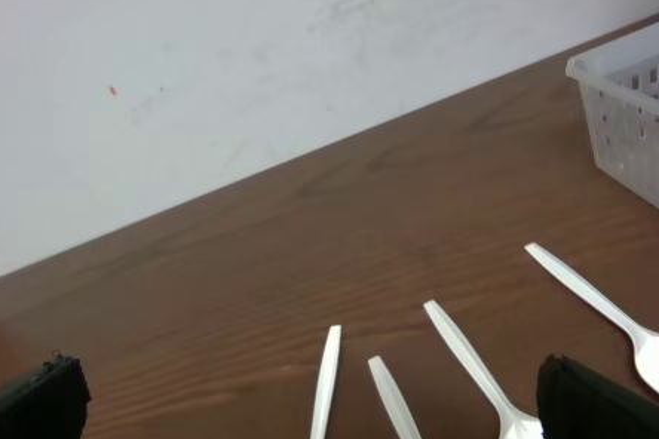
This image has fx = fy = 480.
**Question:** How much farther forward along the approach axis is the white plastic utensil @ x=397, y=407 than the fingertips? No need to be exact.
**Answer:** 13 cm.

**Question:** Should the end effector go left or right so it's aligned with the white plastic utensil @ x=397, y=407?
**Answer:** Right.

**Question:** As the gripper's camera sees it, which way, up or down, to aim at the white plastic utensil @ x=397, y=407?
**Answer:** Down.

